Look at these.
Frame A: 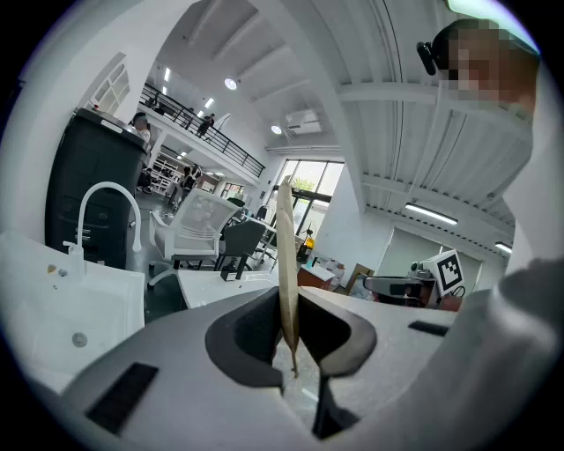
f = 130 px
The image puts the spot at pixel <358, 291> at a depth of 3.39 m.
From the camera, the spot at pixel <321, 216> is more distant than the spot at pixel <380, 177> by 2.87 m.
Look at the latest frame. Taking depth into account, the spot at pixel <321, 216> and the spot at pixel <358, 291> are 2.99 m apart.
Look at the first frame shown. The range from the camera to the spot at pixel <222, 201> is 0.88 m.
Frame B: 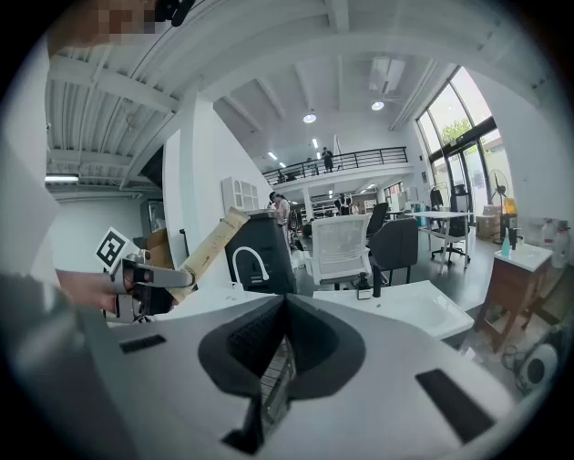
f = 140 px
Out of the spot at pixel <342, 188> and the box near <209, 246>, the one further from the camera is the spot at pixel <342, 188>.
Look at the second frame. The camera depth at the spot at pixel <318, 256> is 1.07 m.
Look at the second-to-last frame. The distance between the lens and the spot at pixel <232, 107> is 4.53 m.
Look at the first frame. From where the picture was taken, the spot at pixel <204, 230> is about 0.95 m away.
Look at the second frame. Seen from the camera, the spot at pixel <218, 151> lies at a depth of 2.40 m.
